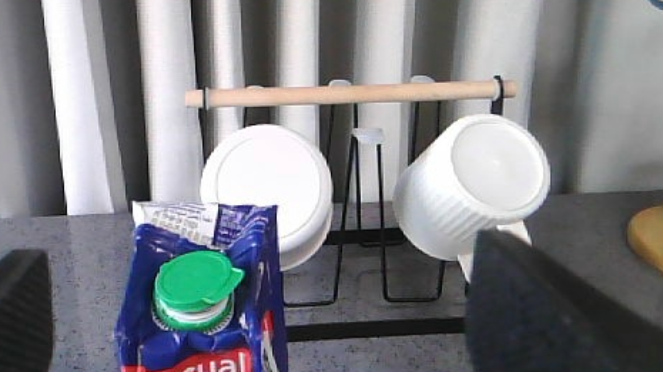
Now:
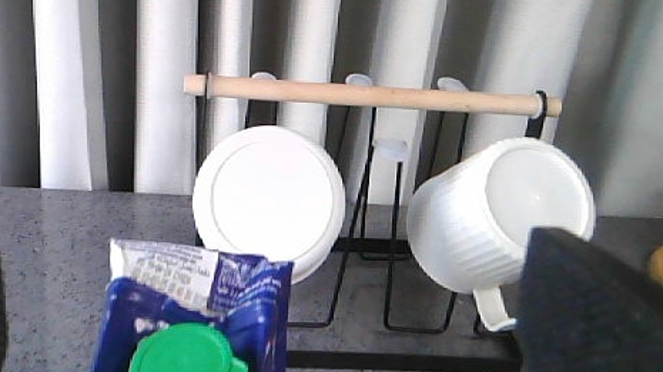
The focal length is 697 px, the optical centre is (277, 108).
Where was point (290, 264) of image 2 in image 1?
[274, 208]
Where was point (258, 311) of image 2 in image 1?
[251, 239]
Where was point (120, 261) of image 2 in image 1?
[141, 214]
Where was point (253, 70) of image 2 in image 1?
[247, 84]
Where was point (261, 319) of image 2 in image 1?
[254, 244]
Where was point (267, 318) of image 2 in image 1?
[258, 243]
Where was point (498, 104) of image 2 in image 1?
[461, 91]
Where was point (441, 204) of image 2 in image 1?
[417, 180]
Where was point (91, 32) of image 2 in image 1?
[102, 68]
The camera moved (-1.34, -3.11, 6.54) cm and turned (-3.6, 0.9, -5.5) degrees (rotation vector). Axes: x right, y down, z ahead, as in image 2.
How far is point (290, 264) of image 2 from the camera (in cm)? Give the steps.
Match in image 1: (274, 208)
Lens distortion: small
Corrected for the turn = (274, 208) rotated by (3.6, -0.9, 5.5) degrees = (256, 162)
Shift in y = 162 - 264 = -102 px
Pixels from centre = 162 - 108 = 54 px
Depth = (focal length · move down - pixels from centre · move ahead) / shift = (697 · (-3.11) - 54 · 6.54) / (-102) = (-2167.67 - 353.16) / (-102) = -2520.83 / (-102) = 24.7 cm
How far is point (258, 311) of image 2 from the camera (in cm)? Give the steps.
Match in image 1: (251, 239)
Lens distortion: small
Corrected for the turn = (251, 239) rotated by (3.6, -0.9, 5.5) degrees = (230, 191)
Shift in y = 191 - 311 = -120 px
Pixels from centre = 191 - 108 = 83 px
Depth = (focal length · move down - pixels from centre · move ahead) / shift = (697 · (-3.11) - 83 · 6.54) / (-120) = (-2167.67 - 542.82) / (-120) = -2710.49 / (-120) = 22.6 cm
